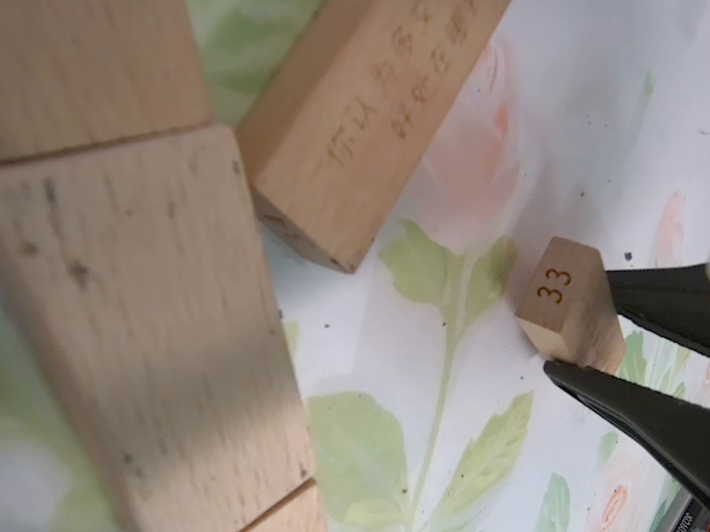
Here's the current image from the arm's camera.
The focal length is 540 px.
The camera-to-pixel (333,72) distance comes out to 9.0cm.
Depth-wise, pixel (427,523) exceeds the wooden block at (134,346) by 7.3cm.
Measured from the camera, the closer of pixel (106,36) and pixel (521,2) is pixel (106,36).
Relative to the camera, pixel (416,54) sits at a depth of 10.0cm.
